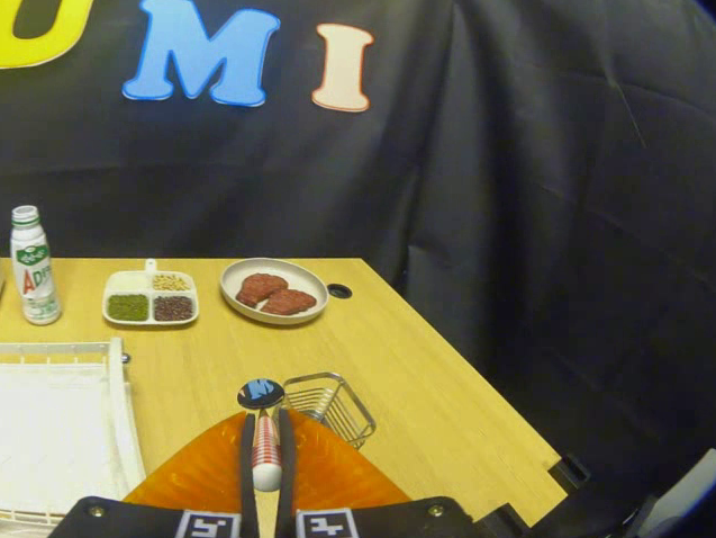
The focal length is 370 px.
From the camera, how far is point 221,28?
0.622m

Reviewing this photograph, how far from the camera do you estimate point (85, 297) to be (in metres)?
0.475

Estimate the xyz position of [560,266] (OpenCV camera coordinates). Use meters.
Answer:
(0.542, -0.009, 0.869)

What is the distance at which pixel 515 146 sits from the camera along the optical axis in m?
0.914

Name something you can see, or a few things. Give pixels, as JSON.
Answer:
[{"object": "spoon", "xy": [264, 437]}]

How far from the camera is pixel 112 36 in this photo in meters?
0.483

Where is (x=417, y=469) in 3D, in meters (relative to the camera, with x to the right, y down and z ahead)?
(0.086, 0.267, 0.373)

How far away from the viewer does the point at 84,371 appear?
13.27 inches

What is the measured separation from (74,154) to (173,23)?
0.403 meters

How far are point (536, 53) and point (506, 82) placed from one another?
162 millimetres

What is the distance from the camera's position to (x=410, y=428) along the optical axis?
435mm

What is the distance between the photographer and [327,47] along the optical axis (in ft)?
2.612

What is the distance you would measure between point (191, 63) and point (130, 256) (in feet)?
1.784

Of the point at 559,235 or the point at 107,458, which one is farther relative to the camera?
the point at 559,235

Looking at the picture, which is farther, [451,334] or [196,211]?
[451,334]

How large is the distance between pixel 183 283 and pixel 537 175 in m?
0.908

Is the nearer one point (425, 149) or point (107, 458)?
point (107, 458)

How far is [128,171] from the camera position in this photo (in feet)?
2.178
